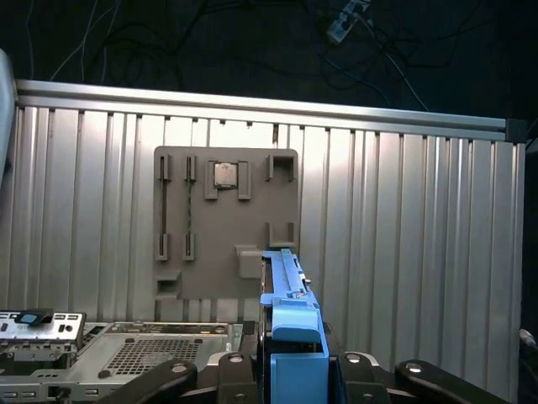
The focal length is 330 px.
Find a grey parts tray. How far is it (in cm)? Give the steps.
Location: (227, 202)
Endpoints: (226, 148), (226, 297)
Size in the image = 297 - 148 = 149 px
True size ≈ 21.5 cm
Distance = focal length × true size / size in the image = 330 × 21.5 / 149 = 47.6 cm
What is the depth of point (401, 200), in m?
0.522
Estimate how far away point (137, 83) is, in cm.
128.8
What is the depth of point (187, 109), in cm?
48.6
